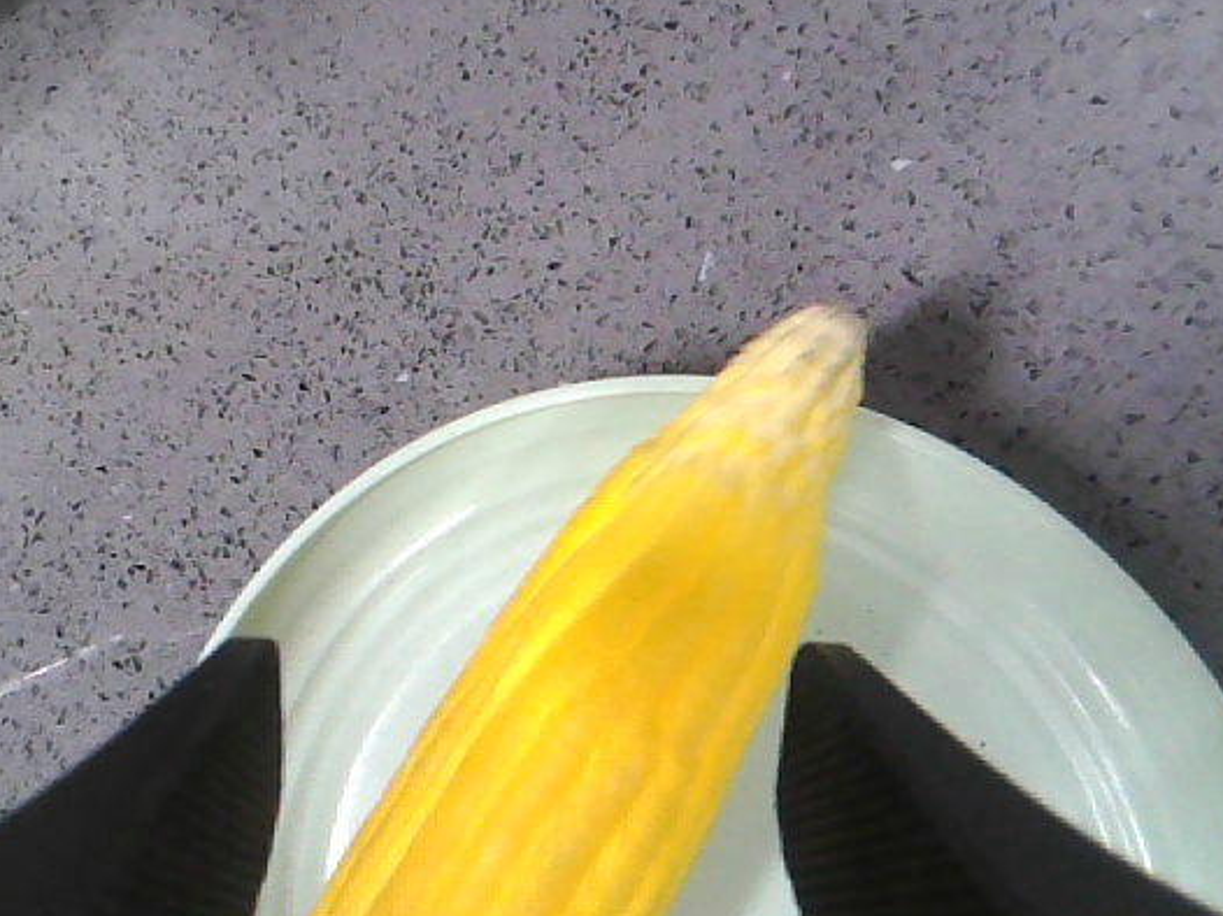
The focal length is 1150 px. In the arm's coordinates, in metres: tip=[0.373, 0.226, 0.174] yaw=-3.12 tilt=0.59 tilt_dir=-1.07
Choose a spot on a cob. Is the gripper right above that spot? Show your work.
Cob: pixel (501, 893)
Going straight down, the gripper lands at: (626, 698)
Gap right in the image ~ -0.017 m
Gap up in the image ~ -0.027 m
Image right, in the arm's axes = (cos(yaw), sin(yaw)) = (cos(-3.12), sin(-3.12)) = (-1.000, -0.022)
Image up, in the arm's axes = (-sin(yaw), cos(yaw)) = (0.022, -1.000)
Move = gap right * image right + gap up * image up = -0.017 * (-1.000, -0.022) + (-0.027) * (0.022, -1.000) = (0.016, 0.027) m
Target = tip + move = (0.373, 0.226) + (0.016, 0.027) = (0.389, 0.253) m
Length of the move = sqrt(0.016**2 + 0.027**2) = 0.031 m
Lined up (within 0.02 m)? 0.031 >= 0.02, so no
